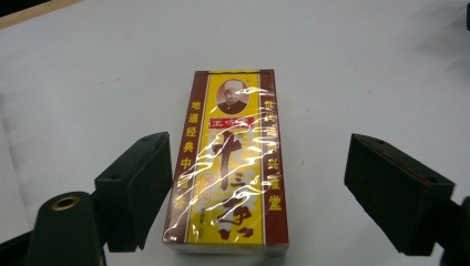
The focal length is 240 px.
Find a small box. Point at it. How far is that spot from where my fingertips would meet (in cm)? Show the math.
Where the fingertips would meet: pixel (255, 149), depth ≈ 11.4 cm
Small box: pixel (227, 217), depth ≈ 11.5 cm
Ahead = object depth − fingertip depth = 11.5 − 11.4 = 0.1 cm
Right of the fingertips ≈ -1.3 cm
Down from the fingertips ≈ 3.3 cm
Straight-line distance = √(ahead² + right² + down²) = √(0.1² + (-1.3)² + 3.3²) = 3.5 cm
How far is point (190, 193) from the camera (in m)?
0.122
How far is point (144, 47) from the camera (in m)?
0.241
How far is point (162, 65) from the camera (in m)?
0.222
